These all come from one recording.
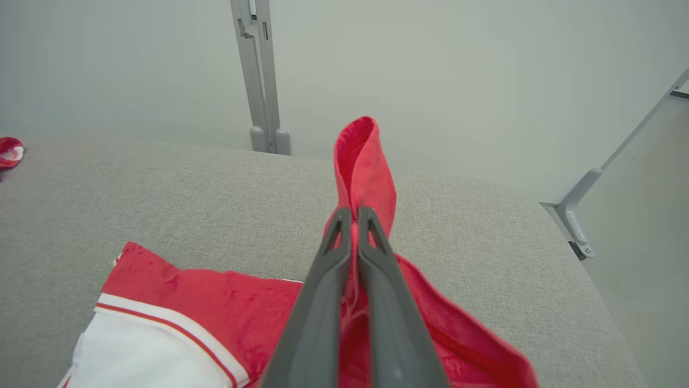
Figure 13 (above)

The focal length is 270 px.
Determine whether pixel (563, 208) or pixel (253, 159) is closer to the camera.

pixel (253, 159)

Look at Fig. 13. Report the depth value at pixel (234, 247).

314 mm

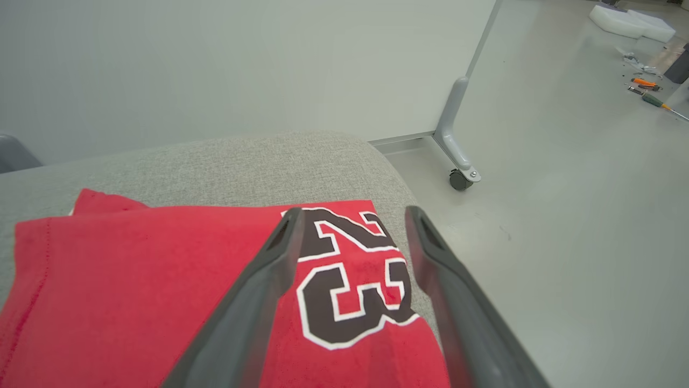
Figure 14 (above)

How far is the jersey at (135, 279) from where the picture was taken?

124 mm

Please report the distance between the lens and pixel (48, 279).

119 mm

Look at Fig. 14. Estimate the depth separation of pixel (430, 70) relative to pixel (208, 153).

397 mm

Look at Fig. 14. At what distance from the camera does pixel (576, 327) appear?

505 mm

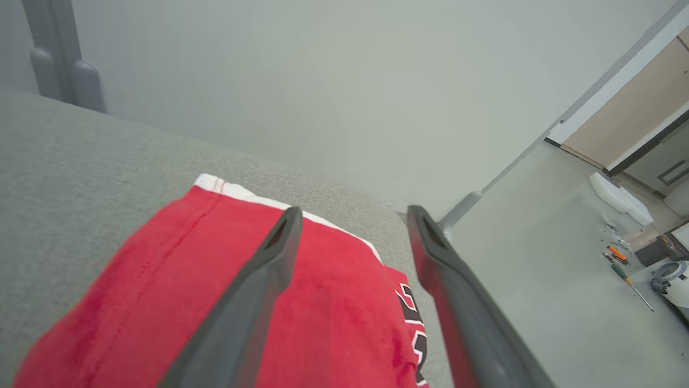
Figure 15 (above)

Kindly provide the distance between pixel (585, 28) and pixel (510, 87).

157 mm

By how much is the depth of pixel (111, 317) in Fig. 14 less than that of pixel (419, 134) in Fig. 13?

623 mm

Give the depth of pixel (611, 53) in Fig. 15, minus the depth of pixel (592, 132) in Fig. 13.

-165 mm

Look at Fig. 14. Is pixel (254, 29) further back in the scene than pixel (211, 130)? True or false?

false

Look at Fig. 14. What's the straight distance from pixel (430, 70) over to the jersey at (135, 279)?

694 mm

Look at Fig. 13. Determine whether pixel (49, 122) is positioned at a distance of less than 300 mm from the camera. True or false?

false

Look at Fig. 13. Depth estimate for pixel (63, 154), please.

418 mm

